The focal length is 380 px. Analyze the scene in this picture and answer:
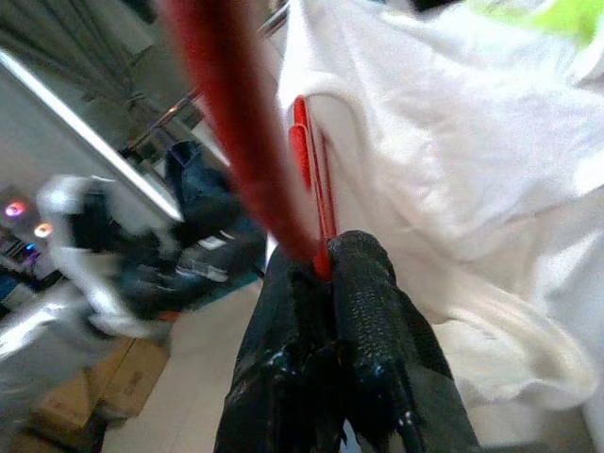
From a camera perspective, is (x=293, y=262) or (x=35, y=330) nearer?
(x=293, y=262)

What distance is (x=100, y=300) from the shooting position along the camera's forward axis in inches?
8.88

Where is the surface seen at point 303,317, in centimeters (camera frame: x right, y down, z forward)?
(0.0, 1.6, 6.5)

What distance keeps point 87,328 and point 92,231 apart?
0.067 metres

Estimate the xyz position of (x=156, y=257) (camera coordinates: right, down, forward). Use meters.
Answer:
(-0.098, 0.023, 0.255)

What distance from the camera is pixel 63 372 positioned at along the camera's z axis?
0.263 meters

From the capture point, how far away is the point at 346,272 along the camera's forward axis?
7.1cm

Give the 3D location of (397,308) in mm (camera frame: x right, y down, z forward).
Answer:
(16, 14, 62)

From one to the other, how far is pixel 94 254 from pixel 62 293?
39 millimetres

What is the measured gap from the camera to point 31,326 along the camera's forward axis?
0.800 feet

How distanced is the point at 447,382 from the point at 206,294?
0.598 feet

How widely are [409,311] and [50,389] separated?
0.301 meters

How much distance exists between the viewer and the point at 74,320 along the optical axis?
0.244 metres

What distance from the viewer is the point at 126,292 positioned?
0.229m

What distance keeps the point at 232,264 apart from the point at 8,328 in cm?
16.2

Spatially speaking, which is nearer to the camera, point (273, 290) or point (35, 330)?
point (273, 290)

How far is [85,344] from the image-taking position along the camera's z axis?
0.256 meters

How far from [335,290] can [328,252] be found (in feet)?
0.037

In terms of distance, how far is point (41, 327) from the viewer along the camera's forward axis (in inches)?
9.59

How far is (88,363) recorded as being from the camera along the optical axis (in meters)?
0.268
